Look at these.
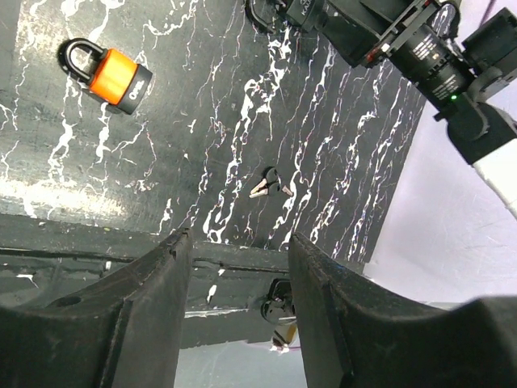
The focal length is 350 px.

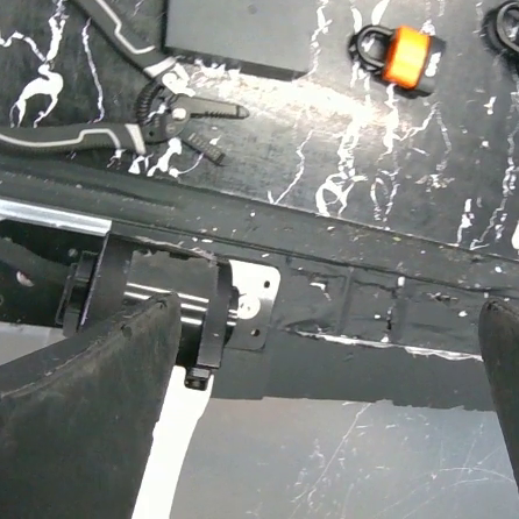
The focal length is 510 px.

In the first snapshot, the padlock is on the left.
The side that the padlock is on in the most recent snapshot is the right.
